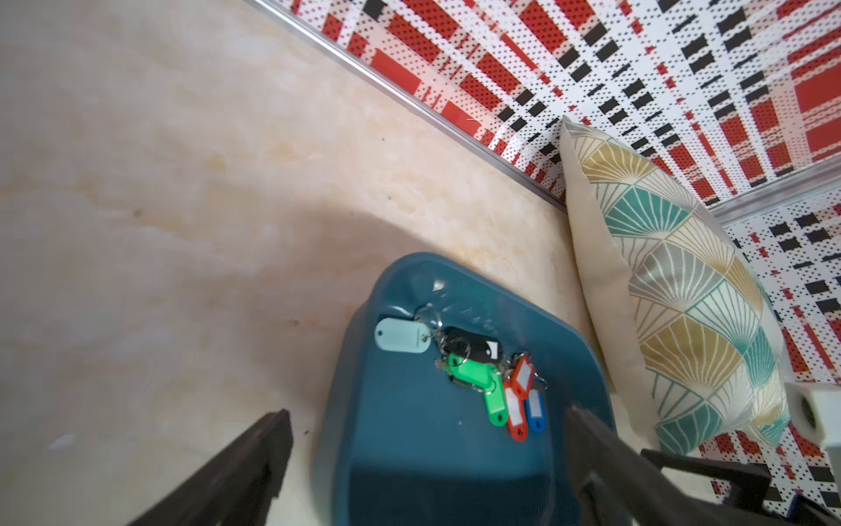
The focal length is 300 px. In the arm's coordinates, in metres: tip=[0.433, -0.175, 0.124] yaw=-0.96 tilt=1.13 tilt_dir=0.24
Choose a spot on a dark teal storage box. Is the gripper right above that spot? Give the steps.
Dark teal storage box: pixel (416, 461)
Where the gripper would land: (308, 436)
Gap right in the image ≈ 0.076 m
Gap up in the image ≈ -0.013 m
Image right, in the arm's axes = (cos(yaw), sin(yaw)) = (cos(-0.96), sin(-0.96)) = (0.574, -0.819)
Image up, in the arm's axes = (-sin(yaw), cos(yaw)) = (0.819, 0.574)
Move = gap right × image right + gap up × image up = 0.076 × (0.574, -0.819) + (-0.013) × (0.819, 0.574) = (0.033, -0.070) m
Target = tip + move = (0.433, -0.175) + (0.033, -0.070) = (0.466, -0.245) m
Distance to move = √(0.033² + (-0.070)²) = 0.077 m
Lined up (within 0.02 m)? 0.077 ≥ 0.02, so no
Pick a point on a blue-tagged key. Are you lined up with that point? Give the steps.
Blue-tagged key: pixel (535, 410)
Where the gripper would land: (308, 436)
Gap right in the image ≈ 0.210 m
Gap up in the image ≈ 0.023 m
Image right, in the arm's axes = (cos(yaw), sin(yaw)) = (cos(-0.96), sin(-0.96)) = (0.574, -0.819)
Image up, in the arm's axes = (-sin(yaw), cos(yaw)) = (0.819, 0.574)
Move = gap right × image right + gap up × image up = 0.210 × (0.574, -0.819) + 0.023 × (0.819, 0.574) = (0.139, -0.159) m
Target = tip + move = (0.433, -0.175) + (0.139, -0.159) = (0.572, -0.334) m
Distance to move = √(0.139² + (-0.159)²) = 0.211 m
Lined up (within 0.02 m)? 0.211 ≥ 0.02, so no
